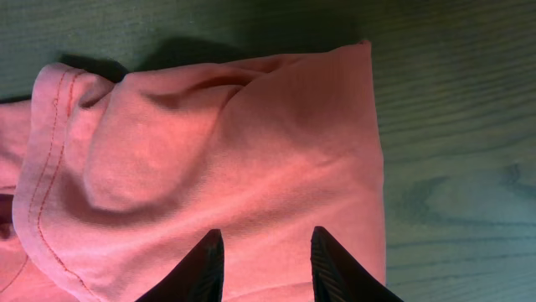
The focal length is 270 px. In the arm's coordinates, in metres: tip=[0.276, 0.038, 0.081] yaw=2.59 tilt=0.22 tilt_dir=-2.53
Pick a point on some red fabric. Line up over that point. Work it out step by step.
Red fabric: at (229, 147)
Spot straight below the gripper: (256, 186)
Gap right in the image ≈ -0.015 m
Gap up in the image ≈ 0.022 m
Image right, in the arm's axes = (cos(yaw), sin(yaw)) = (cos(2.59), sin(2.59)) = (-0.852, 0.524)
Image up, in the arm's axes = (-sin(yaw), cos(yaw)) = (-0.524, -0.852)
Move = gap right · image right + gap up · image up = -0.015 · (-0.852, 0.524) + 0.022 · (-0.524, -0.852) = (0.001, -0.027) m
New position = tip + move = (0.276, 0.038) + (0.001, -0.027) = (0.277, 0.011) m
Length of the move = √(0.001² + (-0.027)²) = 0.027 m
Lined up already (within 0.02 m)? 0.027 ≥ 0.02, so no
